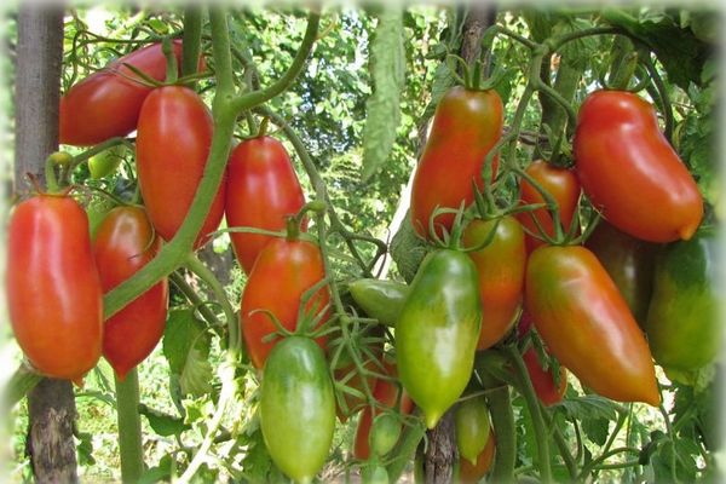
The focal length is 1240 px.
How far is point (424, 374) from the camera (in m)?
0.679
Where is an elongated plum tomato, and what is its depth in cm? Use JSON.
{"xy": [55, 287], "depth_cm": 68.7}
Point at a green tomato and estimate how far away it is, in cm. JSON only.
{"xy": [439, 332], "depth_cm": 68.3}
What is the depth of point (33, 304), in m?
0.686
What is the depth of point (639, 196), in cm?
69.3
